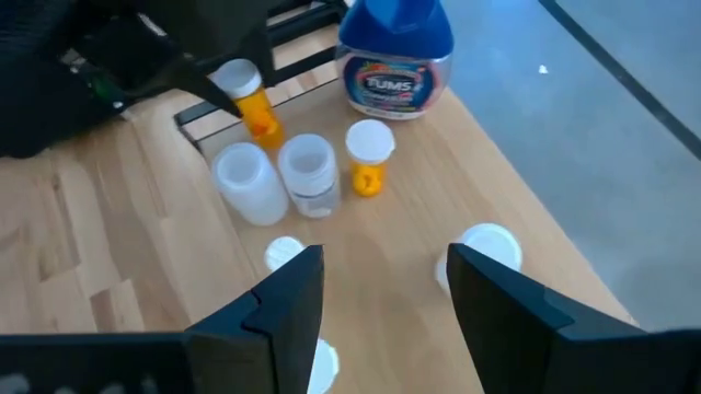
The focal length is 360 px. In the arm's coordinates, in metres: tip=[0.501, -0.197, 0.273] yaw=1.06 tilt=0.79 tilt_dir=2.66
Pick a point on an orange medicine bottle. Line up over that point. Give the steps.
Orange medicine bottle: at (237, 78)
Spot straight below the gripper: (380, 311)
Gap right in the image ~ -0.091 m
Gap up in the image ~ 0.135 m
Image right, in the arm's axes = (cos(yaw), sin(yaw)) = (cos(1.06), sin(1.06)) = (0.489, 0.872)
Image up, in the arm's axes = (-sin(yaw), cos(yaw)) = (-0.872, 0.489)
Move = gap right * image right + gap up * image up = -0.091 * (0.489, 0.872) + 0.135 * (-0.872, 0.489) = (-0.162, -0.013) m
New position = tip + move = (0.501, -0.197) + (-0.162, -0.013) = (0.339, -0.210) m
Distance to move = sqrt((-0.162)**2 + (-0.013)**2) = 0.163 m
Lined up before the move (within 0.02 m)? 0.163 >= 0.02, so no
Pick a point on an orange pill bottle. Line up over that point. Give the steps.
Orange pill bottle: at (368, 136)
Spot straight below the gripper: (380, 311)
Gap right in the image ~ -0.007 m
Gap up in the image ~ 0.086 m
Image right, in the arm's axes = (cos(yaw), sin(yaw)) = (cos(1.06), sin(1.06)) = (0.489, 0.872)
Image up, in the arm's axes = (-sin(yaw), cos(yaw)) = (-0.872, 0.489)
Move = gap right * image right + gap up * image up = -0.007 * (0.489, 0.872) + 0.086 * (-0.872, 0.489) = (-0.078, 0.036) m
New position = tip + move = (0.501, -0.197) + (-0.078, 0.036) = (0.423, -0.161) m
Distance to move = sqrt((-0.078)**2 + 0.036**2) = 0.086 m
Lined up before the move (within 0.02 m)? 0.086 >= 0.02, so no
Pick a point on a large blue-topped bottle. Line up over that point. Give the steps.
Large blue-topped bottle: at (395, 48)
Spot straight below the gripper: (380, 311)
Gap right in the image ~ 0.010 m
Gap up in the image ~ 0.136 m
Image right, in the arm's axes = (cos(yaw), sin(yaw)) = (cos(1.06), sin(1.06)) = (0.489, 0.872)
Image up, in the arm's axes = (-sin(yaw), cos(yaw)) = (-0.872, 0.489)
Move = gap right * image right + gap up * image up = 0.010 * (0.489, 0.872) + 0.136 * (-0.872, 0.489) = (-0.114, 0.075) m
New position = tip + move = (0.501, -0.197) + (-0.114, 0.075) = (0.387, -0.122) m
Distance to move = sqrt((-0.114)**2 + 0.075**2) = 0.136 m
Lined up before the move (within 0.02 m)? 0.136 >= 0.02, so no
